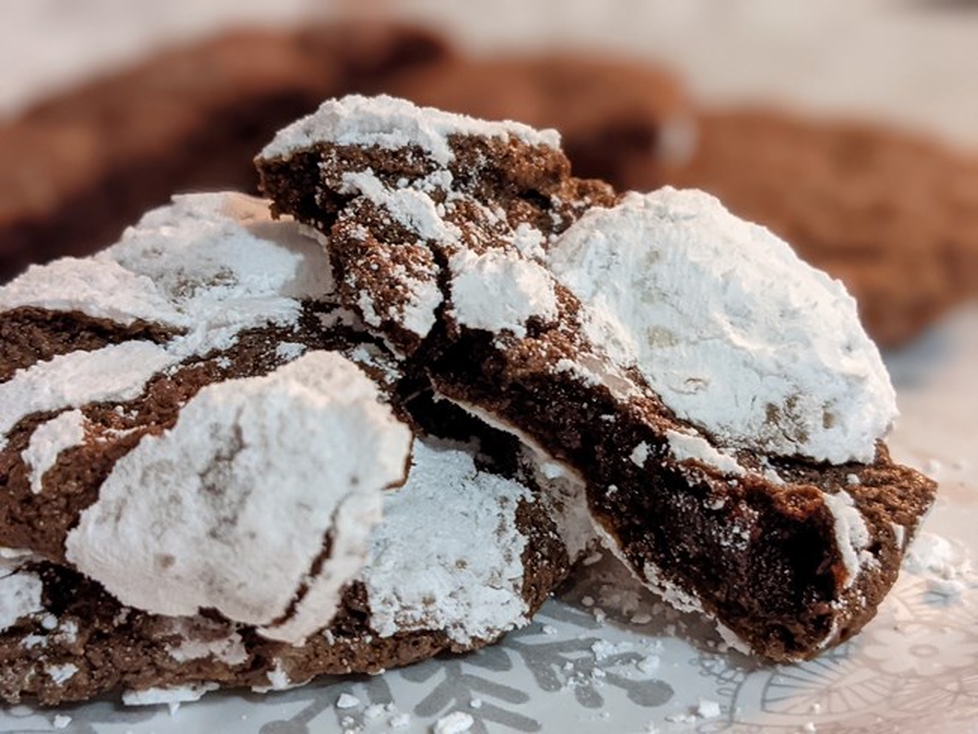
The cookie at column 595, row 337 — how long is it?
(A) 6.0 centimetres
(B) 2.8 centimetres
Answer: A
Looking at this photo, what's the depth of the cookie at column 595, row 337?
(A) 41.5 centimetres
(B) 24.2 centimetres
(C) 8.2 centimetres
(D) 14.1 centimetres
Answer: D
